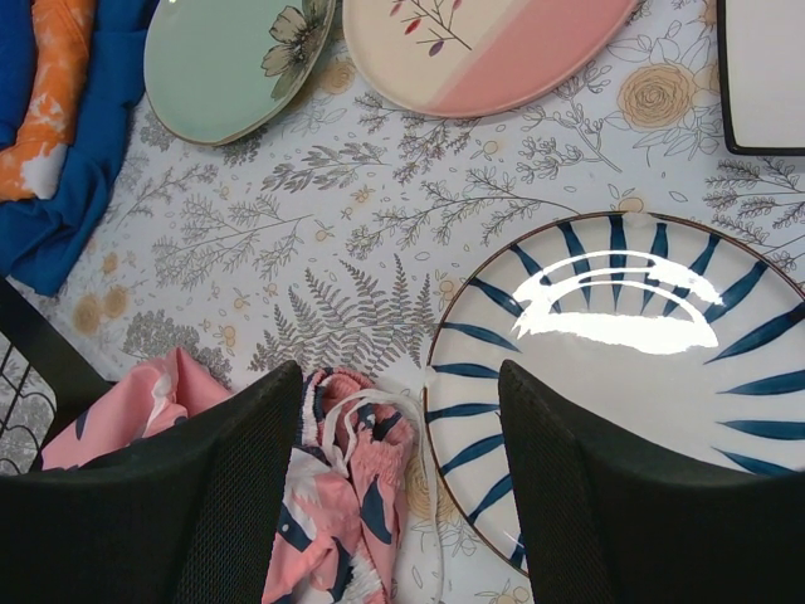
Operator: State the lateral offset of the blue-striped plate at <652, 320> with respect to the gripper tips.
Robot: 132 mm right
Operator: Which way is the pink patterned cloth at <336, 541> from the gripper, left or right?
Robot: left
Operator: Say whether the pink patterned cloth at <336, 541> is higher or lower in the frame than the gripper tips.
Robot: lower
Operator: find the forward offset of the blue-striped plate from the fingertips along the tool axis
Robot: 81 mm
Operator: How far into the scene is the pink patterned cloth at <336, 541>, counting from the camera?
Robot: 280 mm
